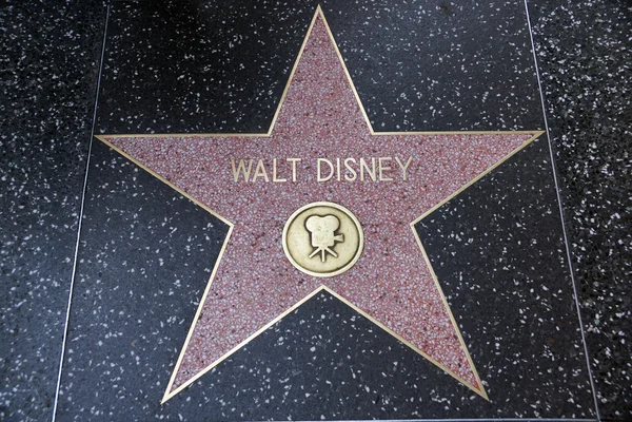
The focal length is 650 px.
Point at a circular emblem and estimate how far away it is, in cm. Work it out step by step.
Location: (322, 240)
Endpoints: (283, 236), (363, 242)
Size in the image = √((363 - 283)² + (242 - 236)²) = 80 px
Actual size ≈ 15.8 cm
Depth = focal length · actual size / size in the image = 650 · 15.8 / 80 = 128.4 cm
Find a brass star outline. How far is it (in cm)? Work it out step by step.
Location: (322, 287)
Endpoints: (98, 138), (544, 132)
Size in the image = √((544 - 98)² + (138 - 132)²) = 446 px
Actual size ≈ 82.5 cm
Depth = focal length · actual size / size in the image = 650 · 82.5 / 446 = 120.2 cm
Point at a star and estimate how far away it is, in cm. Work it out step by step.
Location: (366, 194)
Endpoints: (100, 137), (536, 137)
Size in the image = 536 - 100 = 436 px
Actual size ≈ 88.1 cm
Depth = focal length · actual size / size in the image = 650 · 88.1 / 436 = 131.3 cm
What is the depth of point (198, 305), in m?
1.25
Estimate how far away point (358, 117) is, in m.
1.35
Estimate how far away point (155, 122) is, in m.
1.36
